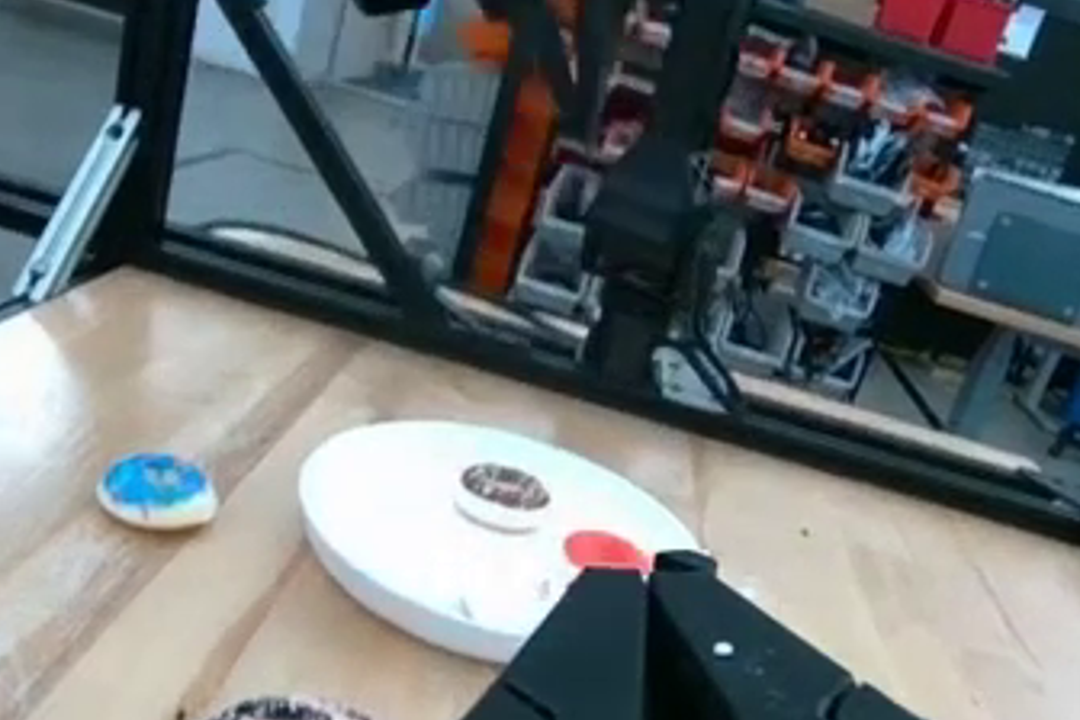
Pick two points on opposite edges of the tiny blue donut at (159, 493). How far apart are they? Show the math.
Real size ≈ 4.8 cm
Opposite edges: (98, 491), (213, 491)
Size in pixels = 213 - 98 = 115 px
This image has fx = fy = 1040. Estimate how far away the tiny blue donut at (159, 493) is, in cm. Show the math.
Depth = focal length × real size / size in pixels = 1040 × 4.8 / 115 = 43.4 cm
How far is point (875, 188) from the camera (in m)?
2.113
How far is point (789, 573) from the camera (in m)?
0.559
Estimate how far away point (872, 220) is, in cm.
215.0
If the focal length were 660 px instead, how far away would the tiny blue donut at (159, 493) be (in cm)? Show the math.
Depth = focal length × real size / size in pixels = 660 × 4.8 / 115 = 27.5 cm
